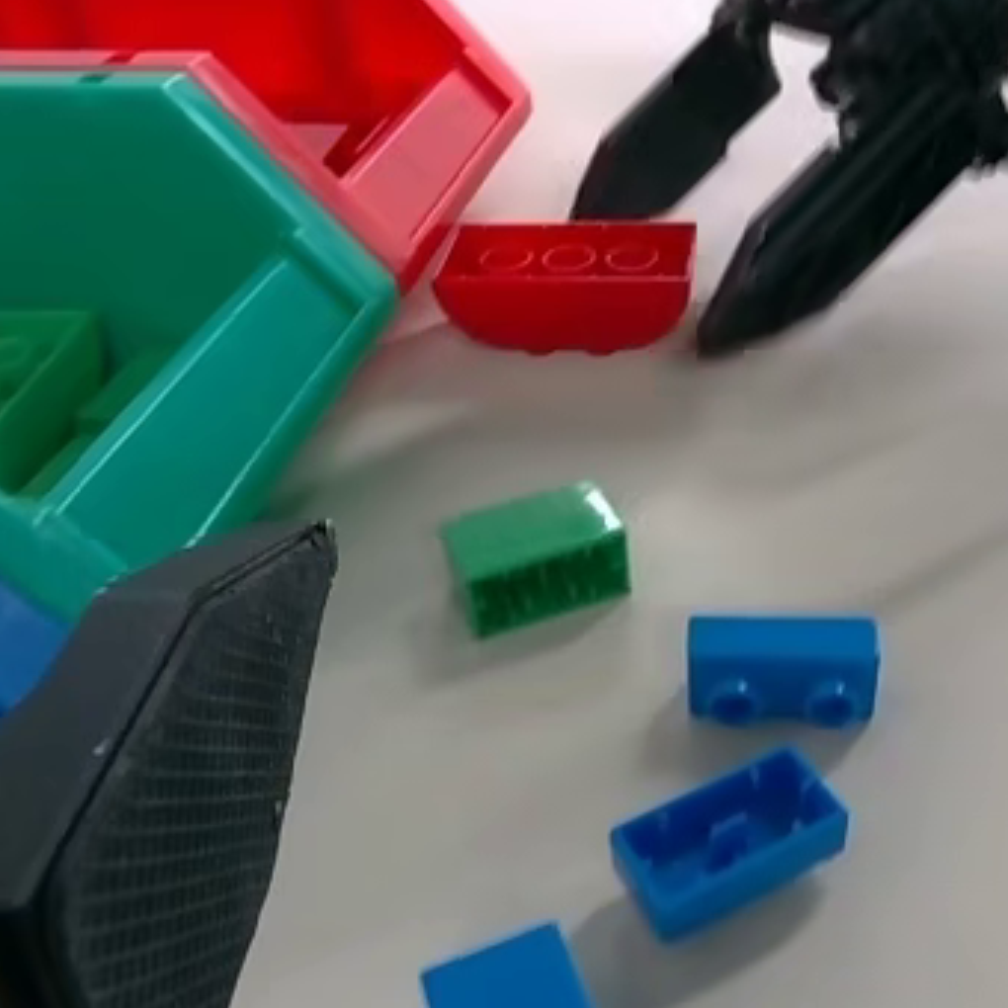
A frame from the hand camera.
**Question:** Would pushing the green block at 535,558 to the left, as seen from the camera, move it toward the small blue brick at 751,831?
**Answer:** No.

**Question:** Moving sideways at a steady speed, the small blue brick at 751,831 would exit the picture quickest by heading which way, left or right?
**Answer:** Right.

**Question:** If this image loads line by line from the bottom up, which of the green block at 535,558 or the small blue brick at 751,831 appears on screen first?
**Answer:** The small blue brick.

